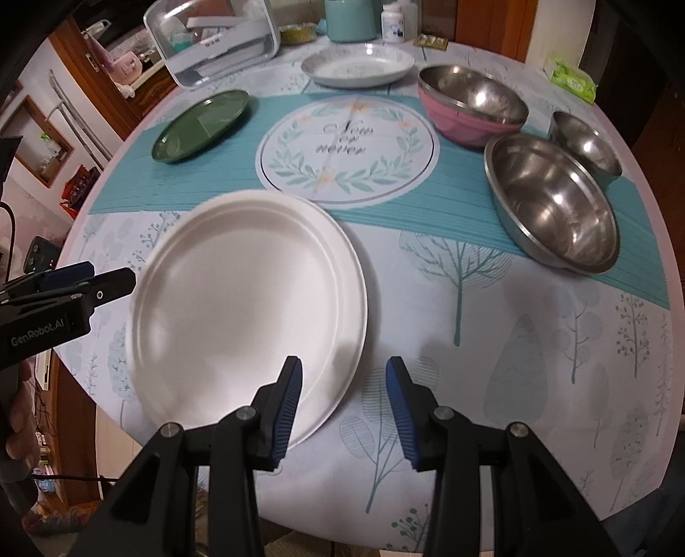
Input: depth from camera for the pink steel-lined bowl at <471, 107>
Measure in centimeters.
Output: around 16.5 cm
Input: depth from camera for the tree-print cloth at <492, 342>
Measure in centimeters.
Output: around 17.0 cm
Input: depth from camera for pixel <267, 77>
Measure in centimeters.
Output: around 34.3 cm
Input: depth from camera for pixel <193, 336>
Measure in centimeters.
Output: around 19.7 cm
